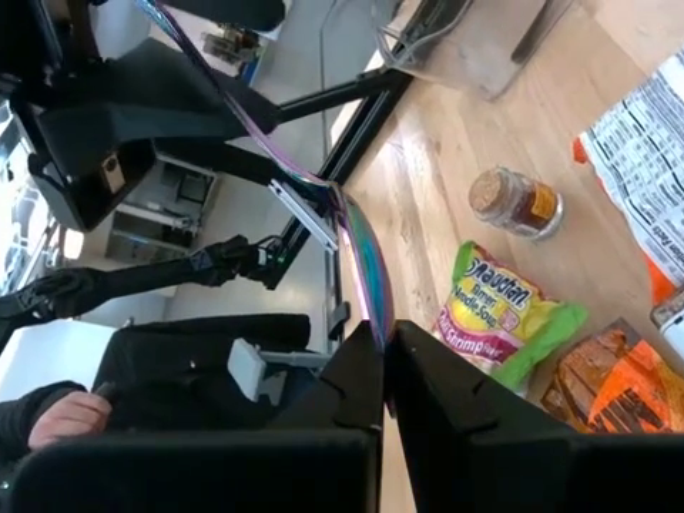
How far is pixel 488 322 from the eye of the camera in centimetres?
29.7

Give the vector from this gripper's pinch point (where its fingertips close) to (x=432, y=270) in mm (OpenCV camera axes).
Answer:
(79, -6, 345)

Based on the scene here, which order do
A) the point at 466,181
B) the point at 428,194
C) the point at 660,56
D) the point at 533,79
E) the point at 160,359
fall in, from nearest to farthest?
1. the point at 660,56
2. the point at 533,79
3. the point at 466,181
4. the point at 428,194
5. the point at 160,359

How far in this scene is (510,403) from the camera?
0.214 feet

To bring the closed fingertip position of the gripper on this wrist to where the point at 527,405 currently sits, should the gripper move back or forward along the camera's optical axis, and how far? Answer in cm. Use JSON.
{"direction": "back", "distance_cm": 4.4}

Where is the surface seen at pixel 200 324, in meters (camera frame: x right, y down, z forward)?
(-0.435, 0.208, 1.413)

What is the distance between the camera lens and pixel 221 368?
1345 mm

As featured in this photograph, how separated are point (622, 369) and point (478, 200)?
144 millimetres

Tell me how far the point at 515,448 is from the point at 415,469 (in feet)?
0.138

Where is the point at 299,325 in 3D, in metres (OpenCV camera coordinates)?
(-0.145, 0.239, 1.599)

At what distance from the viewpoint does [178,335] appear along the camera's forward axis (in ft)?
4.437

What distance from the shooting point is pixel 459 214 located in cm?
44.0

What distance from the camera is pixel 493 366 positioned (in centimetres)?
27.6

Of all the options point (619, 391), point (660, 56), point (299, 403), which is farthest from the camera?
point (660, 56)

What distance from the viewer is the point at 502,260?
1.216ft

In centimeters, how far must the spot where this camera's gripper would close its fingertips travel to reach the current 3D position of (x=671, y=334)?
16.3

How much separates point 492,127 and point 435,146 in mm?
94

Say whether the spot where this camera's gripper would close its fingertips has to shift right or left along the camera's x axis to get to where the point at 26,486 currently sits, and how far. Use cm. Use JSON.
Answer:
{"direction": "left", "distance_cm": 3.5}

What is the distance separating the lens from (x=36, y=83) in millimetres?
163

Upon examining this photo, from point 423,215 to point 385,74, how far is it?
22.5cm

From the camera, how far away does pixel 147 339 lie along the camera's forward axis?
1332mm

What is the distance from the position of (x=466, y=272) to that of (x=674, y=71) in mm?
179

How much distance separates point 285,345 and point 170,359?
1.164ft

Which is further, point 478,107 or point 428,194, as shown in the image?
point 428,194

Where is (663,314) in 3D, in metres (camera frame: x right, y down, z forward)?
(0.146, 0.026, 0.208)

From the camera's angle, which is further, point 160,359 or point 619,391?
point 160,359

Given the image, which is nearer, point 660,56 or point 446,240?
point 660,56
